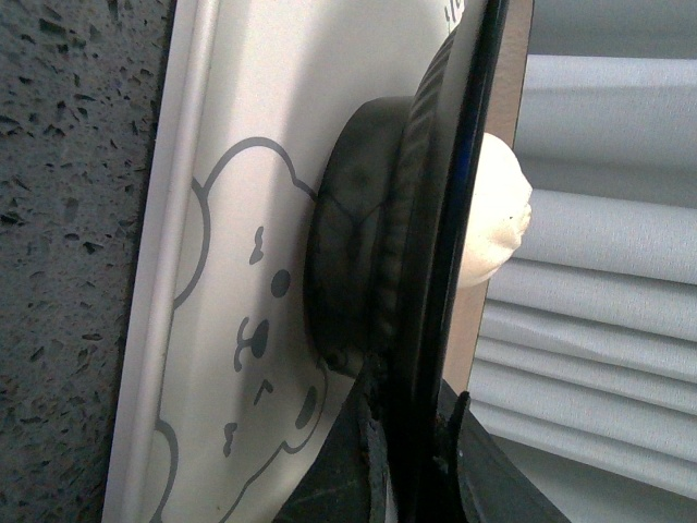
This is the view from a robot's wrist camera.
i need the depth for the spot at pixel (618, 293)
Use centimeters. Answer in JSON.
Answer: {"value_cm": 32.5}
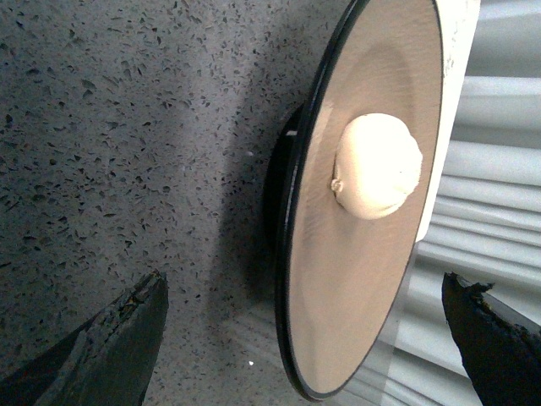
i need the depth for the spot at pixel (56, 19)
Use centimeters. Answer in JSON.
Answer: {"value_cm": 8.3}
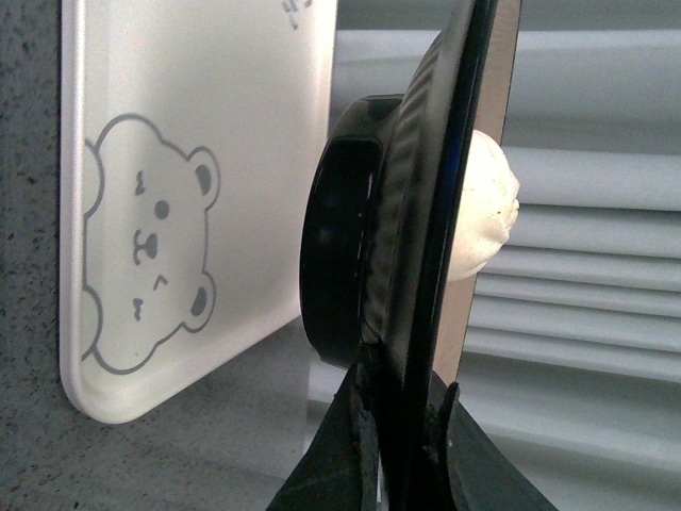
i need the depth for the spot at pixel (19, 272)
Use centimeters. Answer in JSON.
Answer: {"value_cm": 13.6}
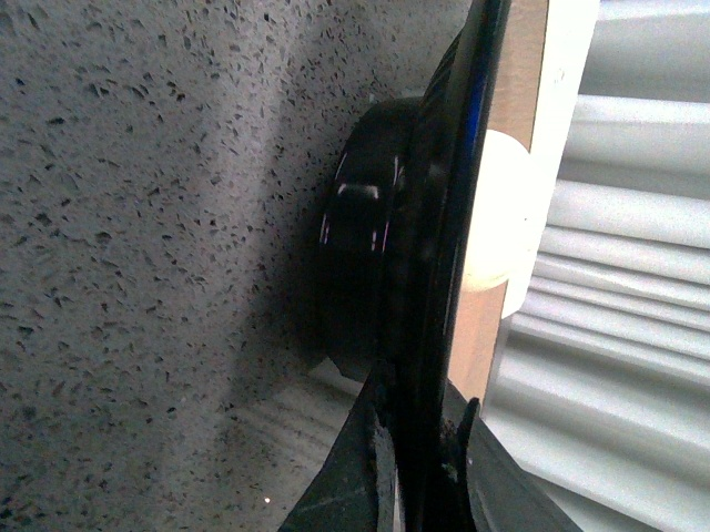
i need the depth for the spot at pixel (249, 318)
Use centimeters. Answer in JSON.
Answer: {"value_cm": 13.9}
